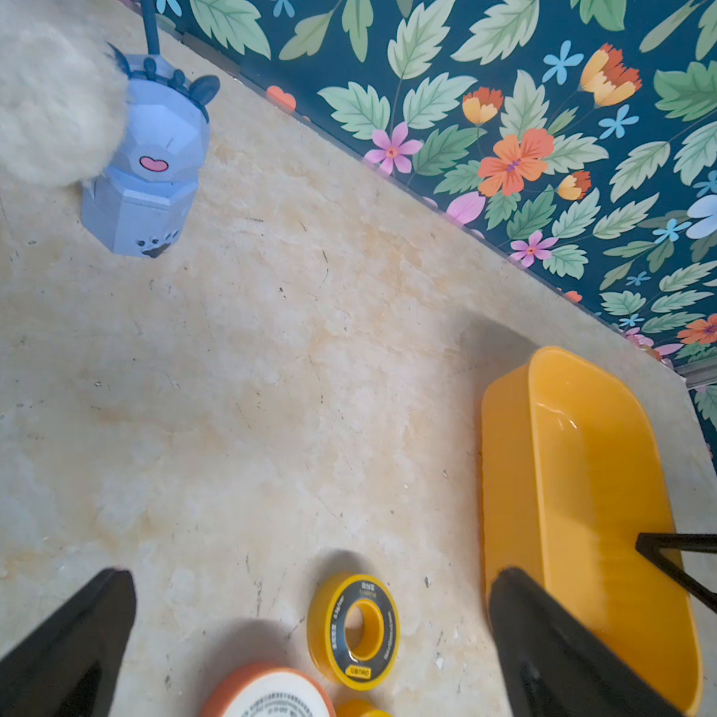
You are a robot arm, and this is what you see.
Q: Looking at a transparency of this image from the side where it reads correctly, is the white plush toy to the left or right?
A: left
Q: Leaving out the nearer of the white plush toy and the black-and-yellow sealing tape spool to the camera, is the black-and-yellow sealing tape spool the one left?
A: yes
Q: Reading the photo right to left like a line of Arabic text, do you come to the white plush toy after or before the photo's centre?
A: after
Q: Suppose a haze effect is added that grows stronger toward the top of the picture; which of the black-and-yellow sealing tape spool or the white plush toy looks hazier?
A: the white plush toy
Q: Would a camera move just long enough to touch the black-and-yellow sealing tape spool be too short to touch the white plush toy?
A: no
